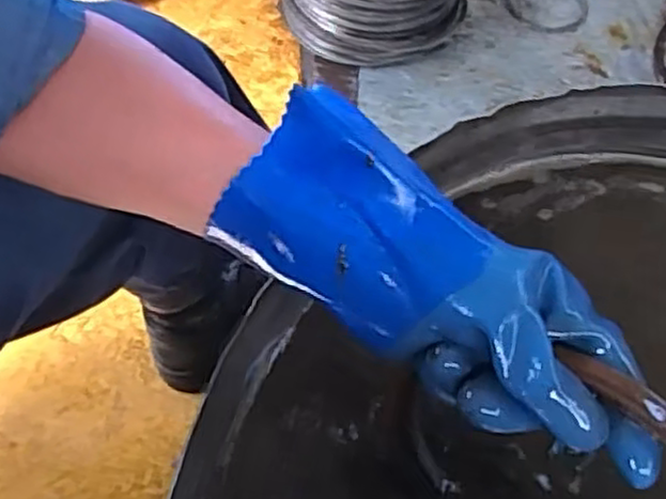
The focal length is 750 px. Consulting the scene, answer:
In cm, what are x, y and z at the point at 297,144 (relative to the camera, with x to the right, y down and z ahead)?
(-1.5, -4.7, 33.8)

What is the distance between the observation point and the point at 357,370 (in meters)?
0.497

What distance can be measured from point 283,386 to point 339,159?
0.674 ft

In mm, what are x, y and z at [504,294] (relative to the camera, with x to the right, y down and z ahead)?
(76, 19, 326)

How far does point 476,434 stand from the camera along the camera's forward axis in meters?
0.478

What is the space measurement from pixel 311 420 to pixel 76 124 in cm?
23.7

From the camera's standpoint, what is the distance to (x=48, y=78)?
1.120 feet

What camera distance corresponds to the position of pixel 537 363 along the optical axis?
31.7cm

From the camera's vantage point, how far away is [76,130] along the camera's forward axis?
1.133ft

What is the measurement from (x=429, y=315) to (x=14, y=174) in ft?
0.696

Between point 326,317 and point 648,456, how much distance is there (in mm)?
239

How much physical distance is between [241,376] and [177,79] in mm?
191

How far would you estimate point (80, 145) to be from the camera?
13.69 inches

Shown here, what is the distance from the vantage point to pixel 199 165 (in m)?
0.352

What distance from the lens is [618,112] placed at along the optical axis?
1.685 ft

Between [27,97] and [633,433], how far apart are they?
30.7cm

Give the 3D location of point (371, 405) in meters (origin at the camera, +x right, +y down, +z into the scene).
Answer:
(0.026, 0.099, 0.486)

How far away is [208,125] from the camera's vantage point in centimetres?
35.3
